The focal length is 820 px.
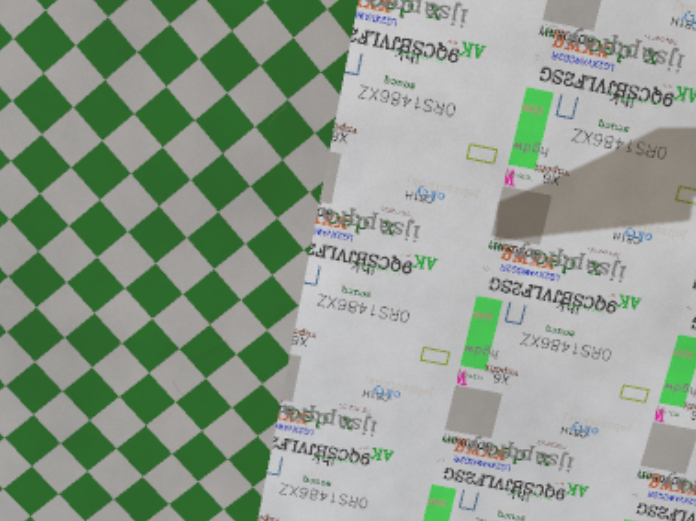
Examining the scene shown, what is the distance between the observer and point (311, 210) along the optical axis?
338mm

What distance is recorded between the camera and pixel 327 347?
13.84 inches

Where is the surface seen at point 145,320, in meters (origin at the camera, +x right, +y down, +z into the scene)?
(-0.086, 0.025, 0.349)

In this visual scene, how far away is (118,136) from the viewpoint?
0.33 m

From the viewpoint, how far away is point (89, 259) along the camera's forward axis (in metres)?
0.34

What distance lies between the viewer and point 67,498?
1.209ft

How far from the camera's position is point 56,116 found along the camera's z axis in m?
0.33

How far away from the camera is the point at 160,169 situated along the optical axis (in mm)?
334

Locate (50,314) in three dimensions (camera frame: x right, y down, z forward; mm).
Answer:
(-126, 23, 348)

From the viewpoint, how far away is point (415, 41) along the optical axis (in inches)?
12.66

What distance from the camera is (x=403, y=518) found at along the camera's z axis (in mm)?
370
